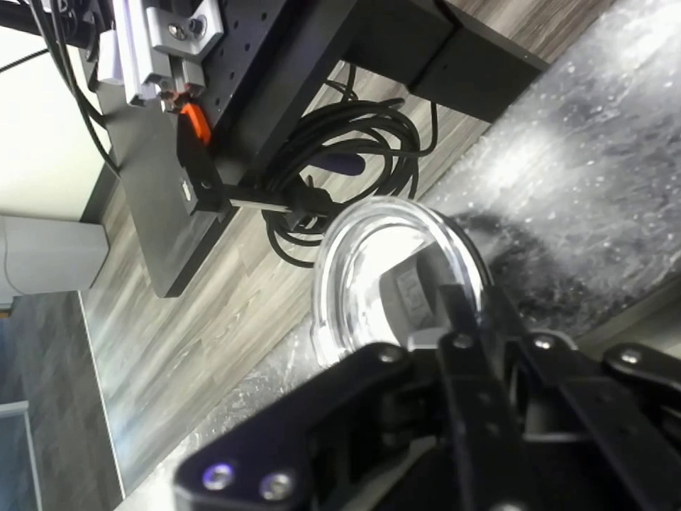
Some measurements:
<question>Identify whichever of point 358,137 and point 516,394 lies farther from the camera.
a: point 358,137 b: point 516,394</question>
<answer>a</answer>
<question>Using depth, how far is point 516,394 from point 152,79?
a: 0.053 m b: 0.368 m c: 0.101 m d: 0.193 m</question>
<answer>b</answer>
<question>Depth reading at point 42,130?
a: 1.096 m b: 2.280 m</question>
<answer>b</answer>
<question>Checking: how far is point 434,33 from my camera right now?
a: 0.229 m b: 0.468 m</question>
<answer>b</answer>
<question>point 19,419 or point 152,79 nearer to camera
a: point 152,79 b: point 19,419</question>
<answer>a</answer>
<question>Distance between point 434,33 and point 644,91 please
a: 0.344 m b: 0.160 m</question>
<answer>a</answer>
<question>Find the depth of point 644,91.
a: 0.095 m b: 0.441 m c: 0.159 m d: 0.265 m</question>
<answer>c</answer>
